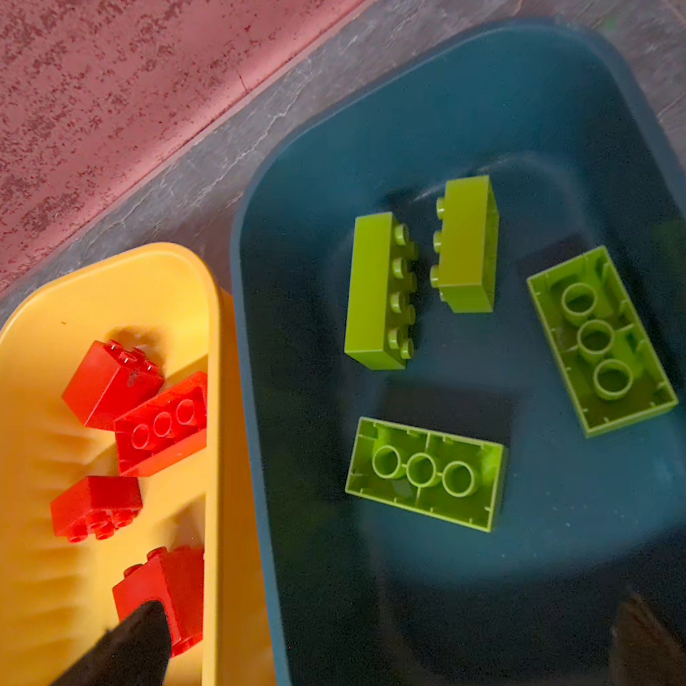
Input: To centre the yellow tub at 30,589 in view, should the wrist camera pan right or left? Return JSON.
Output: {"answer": "left"}
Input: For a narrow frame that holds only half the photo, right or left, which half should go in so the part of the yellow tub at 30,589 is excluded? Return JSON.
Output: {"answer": "right"}
